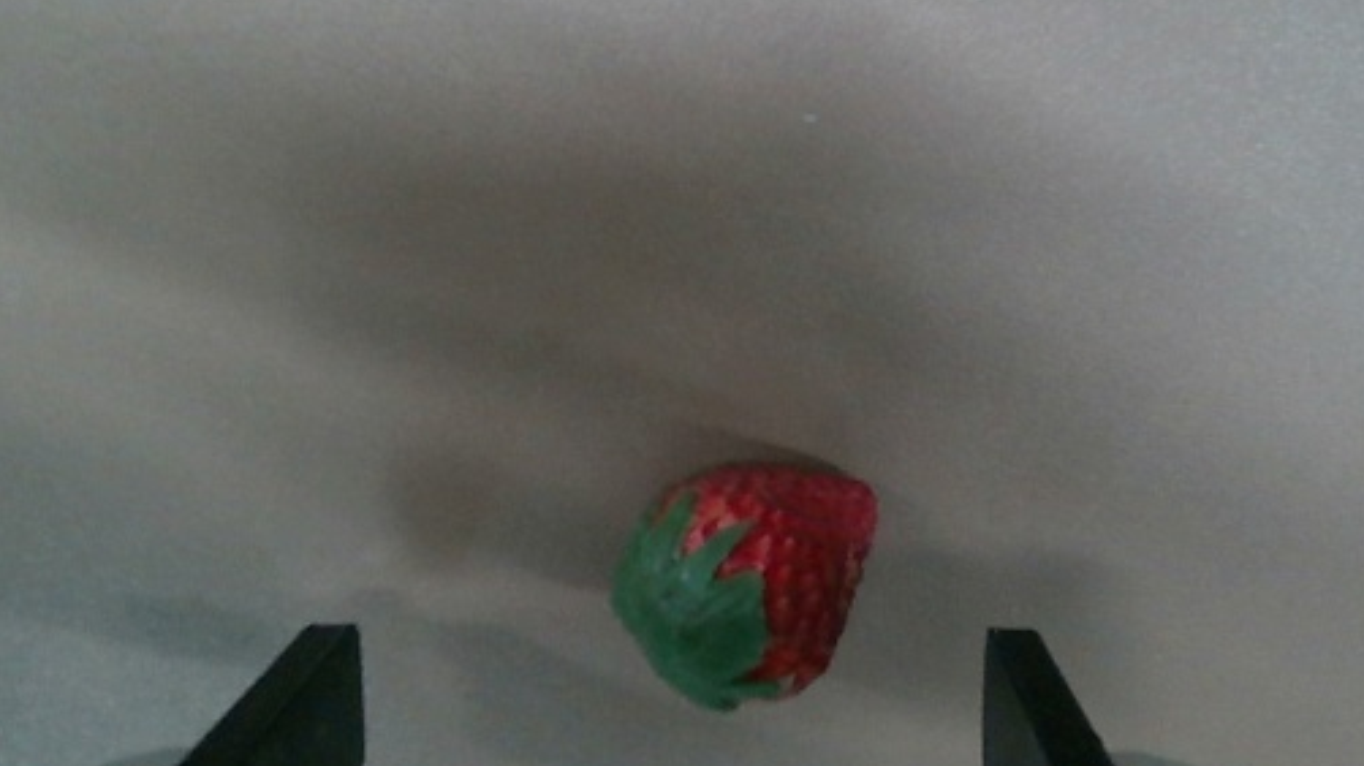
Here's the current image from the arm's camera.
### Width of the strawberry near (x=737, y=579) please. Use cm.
Looks like 3.0 cm.

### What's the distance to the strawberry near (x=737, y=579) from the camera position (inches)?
That's 5.2 in.

